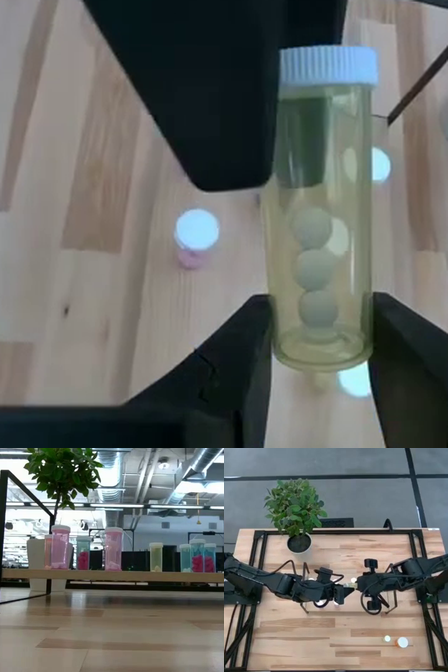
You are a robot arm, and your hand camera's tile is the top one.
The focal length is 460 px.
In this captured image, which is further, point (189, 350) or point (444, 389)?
point (189, 350)

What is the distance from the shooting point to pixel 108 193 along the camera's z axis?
0.403 meters

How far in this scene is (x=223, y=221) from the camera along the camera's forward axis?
362mm

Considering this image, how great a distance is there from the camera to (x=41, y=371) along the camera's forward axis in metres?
0.351

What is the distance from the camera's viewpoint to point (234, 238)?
1.176ft

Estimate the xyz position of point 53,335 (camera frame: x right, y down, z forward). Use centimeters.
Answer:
(-12.8, 8.4, 36.0)

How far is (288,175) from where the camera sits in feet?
0.287

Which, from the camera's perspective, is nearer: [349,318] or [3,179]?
[349,318]

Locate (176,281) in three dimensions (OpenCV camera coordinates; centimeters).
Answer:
(-3.4, 4.2, 34.2)

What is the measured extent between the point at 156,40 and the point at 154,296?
0.285m

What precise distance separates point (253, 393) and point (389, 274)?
1.208 feet

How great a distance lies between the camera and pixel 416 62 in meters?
0.502

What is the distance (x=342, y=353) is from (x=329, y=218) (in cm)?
2.9

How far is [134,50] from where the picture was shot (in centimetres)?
6.6

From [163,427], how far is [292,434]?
309 millimetres

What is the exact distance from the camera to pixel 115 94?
435 mm

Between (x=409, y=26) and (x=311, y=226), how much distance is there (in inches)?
20.74

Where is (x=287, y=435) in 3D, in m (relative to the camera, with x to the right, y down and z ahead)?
(0.044, 0.148, 0.315)

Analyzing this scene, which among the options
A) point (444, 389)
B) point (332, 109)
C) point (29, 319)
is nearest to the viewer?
point (444, 389)

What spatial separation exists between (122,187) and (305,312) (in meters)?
0.333

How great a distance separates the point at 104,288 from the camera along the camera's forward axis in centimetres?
37.7

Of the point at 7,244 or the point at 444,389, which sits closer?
the point at 444,389

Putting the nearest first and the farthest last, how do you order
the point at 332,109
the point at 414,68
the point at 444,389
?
the point at 444,389 < the point at 332,109 < the point at 414,68
